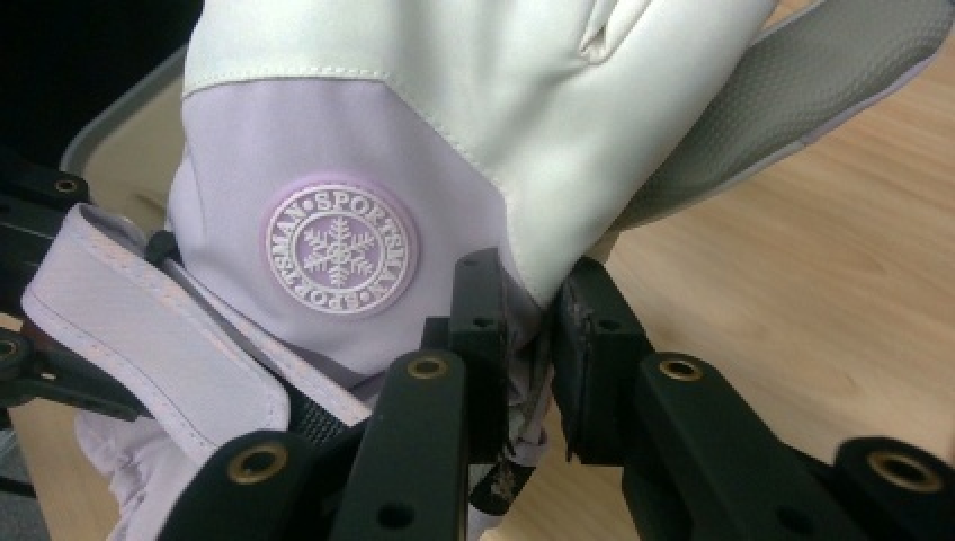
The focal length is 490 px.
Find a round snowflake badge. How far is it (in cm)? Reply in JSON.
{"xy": [338, 233], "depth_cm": 8.8}
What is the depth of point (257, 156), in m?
0.084
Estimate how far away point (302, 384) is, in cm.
9.2
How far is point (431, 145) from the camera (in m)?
0.086
